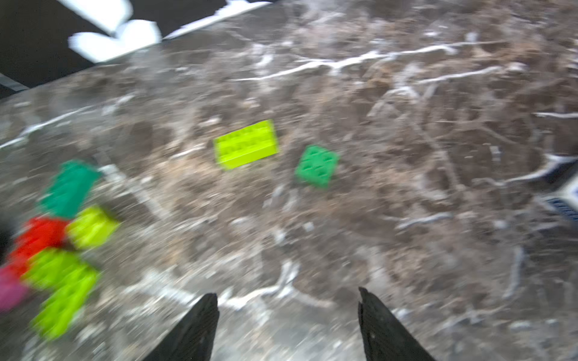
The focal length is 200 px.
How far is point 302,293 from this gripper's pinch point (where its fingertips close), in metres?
0.105

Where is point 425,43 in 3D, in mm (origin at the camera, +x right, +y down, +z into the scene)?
(172, -164, 250)

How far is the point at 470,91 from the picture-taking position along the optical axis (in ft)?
0.729

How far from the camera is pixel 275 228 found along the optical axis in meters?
0.212

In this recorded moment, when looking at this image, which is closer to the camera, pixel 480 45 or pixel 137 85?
pixel 480 45

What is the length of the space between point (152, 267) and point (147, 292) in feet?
0.075

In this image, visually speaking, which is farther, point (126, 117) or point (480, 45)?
point (126, 117)

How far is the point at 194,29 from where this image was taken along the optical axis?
0.354m

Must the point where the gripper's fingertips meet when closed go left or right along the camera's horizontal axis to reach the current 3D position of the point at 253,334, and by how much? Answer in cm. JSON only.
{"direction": "left", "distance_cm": 3.1}

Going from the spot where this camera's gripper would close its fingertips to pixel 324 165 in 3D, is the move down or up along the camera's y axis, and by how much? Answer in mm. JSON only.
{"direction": "up", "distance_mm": 69}

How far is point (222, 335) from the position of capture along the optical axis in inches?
7.46

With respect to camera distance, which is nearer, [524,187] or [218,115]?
[524,187]

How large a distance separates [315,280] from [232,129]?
19.1cm

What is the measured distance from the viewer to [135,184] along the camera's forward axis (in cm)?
25.7

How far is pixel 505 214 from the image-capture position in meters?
0.182

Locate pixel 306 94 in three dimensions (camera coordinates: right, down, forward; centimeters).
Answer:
(2.5, -10.7, 25.6)

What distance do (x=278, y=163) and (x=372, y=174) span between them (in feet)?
0.338

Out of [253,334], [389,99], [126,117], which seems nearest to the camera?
[253,334]

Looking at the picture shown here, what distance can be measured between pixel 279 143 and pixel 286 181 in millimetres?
46

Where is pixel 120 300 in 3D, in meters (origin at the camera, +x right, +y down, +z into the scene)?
(-0.177, 0.114, 0.215)

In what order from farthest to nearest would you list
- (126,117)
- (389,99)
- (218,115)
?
1. (126,117)
2. (218,115)
3. (389,99)

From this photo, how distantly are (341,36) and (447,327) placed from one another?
0.322 metres

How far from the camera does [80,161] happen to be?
0.930 ft

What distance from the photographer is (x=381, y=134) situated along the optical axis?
22.4 cm

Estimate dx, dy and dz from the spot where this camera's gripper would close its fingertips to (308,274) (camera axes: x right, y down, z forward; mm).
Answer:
(20, 28, 98)

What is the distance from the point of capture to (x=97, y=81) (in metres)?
0.328

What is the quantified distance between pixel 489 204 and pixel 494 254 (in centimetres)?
4.2
